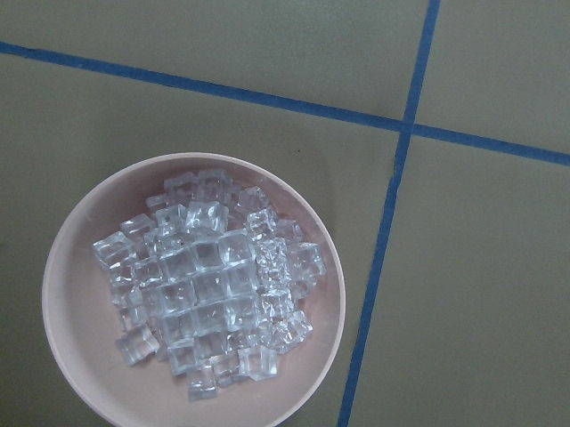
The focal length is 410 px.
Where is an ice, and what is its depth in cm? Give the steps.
Location: (137, 344)
Edge pixels: (122, 353), (151, 335)
Size in the image = sqrt((151 - 122)**2 + (353 - 335)**2) = 34 px
Physical size ~ 2.8 cm
Depth = focal length * physical size / size in the image = 410 * 2.8 / 34 = 33.8 cm
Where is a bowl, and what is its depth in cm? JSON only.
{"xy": [141, 395], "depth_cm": 31.6}
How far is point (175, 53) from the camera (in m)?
0.358
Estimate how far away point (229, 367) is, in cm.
33.0
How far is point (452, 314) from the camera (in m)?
0.378
